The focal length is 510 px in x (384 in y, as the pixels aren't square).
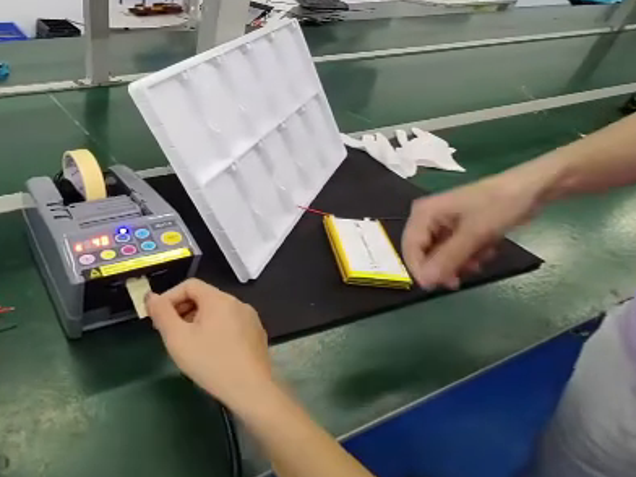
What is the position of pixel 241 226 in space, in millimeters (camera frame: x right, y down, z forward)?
(-76, -13, 548)

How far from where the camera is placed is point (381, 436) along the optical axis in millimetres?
1211

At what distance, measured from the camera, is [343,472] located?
0.35 meters

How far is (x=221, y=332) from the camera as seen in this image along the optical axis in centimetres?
37.9

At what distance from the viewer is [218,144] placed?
0.51m

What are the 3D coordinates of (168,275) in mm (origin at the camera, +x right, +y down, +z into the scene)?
(-121, 44, 436)

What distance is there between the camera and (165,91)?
17.16 inches

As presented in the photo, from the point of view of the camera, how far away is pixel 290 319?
1.845 feet

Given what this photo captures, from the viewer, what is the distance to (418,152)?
36.25 inches

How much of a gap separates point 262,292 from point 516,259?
31.1 cm

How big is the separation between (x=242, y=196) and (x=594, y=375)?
34.9cm

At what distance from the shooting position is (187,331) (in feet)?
1.23

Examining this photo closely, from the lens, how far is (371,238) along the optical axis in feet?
2.17

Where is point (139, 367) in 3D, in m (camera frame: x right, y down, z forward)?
(-0.155, 0.151, 0.474)
